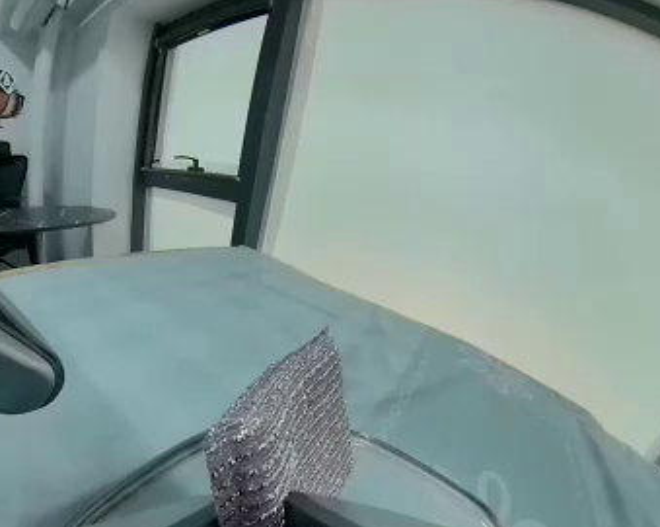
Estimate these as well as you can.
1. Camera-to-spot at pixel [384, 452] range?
about 21.7 cm
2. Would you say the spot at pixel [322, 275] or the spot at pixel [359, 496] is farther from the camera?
the spot at pixel [322, 275]
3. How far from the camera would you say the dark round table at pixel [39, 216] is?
about 95.0 cm
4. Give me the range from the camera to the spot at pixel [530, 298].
about 77.4 cm
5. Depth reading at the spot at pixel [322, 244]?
about 109.4 cm
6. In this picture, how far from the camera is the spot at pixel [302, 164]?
about 111.7 cm
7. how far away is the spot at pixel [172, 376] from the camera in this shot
about 23.3 cm
